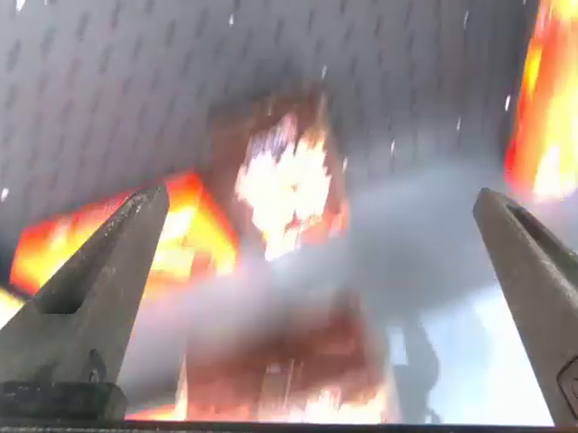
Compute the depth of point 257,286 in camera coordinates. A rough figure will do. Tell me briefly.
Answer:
385 mm or so.
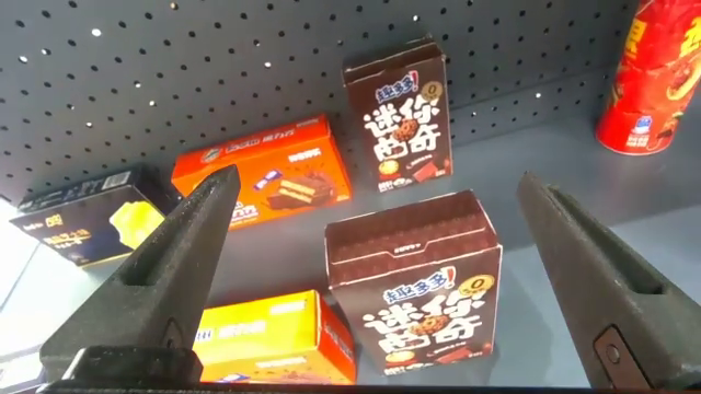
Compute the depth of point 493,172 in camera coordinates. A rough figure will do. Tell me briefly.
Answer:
409 mm or so.
